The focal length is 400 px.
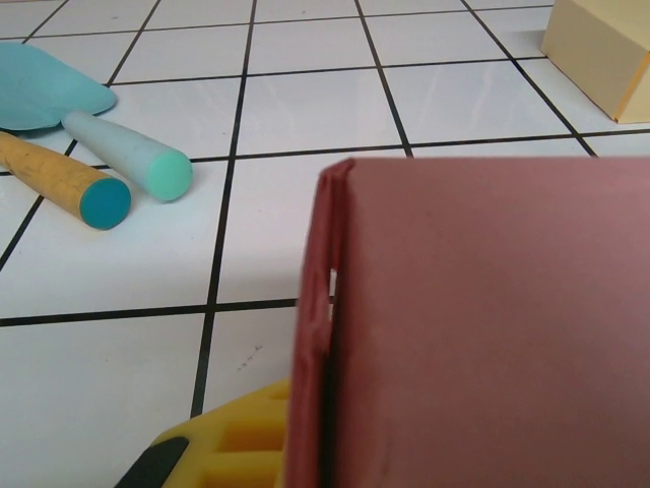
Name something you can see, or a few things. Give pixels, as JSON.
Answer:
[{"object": "pink panel", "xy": [488, 325]}]

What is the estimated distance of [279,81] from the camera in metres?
0.285

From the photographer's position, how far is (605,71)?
241 mm

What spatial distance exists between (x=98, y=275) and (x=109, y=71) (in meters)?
0.208

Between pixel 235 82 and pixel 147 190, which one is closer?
pixel 147 190

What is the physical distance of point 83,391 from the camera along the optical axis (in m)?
0.141

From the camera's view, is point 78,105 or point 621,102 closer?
point 621,102

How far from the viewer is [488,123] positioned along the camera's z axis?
0.794 ft

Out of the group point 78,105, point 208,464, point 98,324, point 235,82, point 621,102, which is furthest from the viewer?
point 235,82

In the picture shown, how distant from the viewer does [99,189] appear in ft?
0.593

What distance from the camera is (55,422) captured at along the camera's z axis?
0.440 ft

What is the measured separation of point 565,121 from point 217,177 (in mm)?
208

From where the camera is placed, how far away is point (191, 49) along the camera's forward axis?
12.93 inches

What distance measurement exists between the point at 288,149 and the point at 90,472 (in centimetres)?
17.3

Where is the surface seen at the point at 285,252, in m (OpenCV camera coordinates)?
(-0.017, 0.003, 0.180)

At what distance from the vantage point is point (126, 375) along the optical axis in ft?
0.473

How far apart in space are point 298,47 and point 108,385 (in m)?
0.283

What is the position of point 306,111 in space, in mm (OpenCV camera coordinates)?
(-11, -87, 258)
